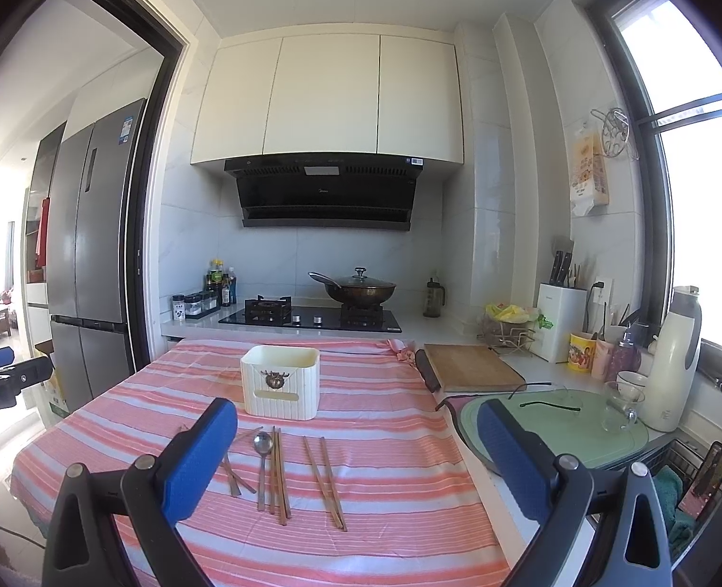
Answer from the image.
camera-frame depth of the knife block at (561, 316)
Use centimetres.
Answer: 76.7
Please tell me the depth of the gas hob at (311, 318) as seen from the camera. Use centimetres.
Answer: 125.6
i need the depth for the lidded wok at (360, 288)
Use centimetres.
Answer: 117.5
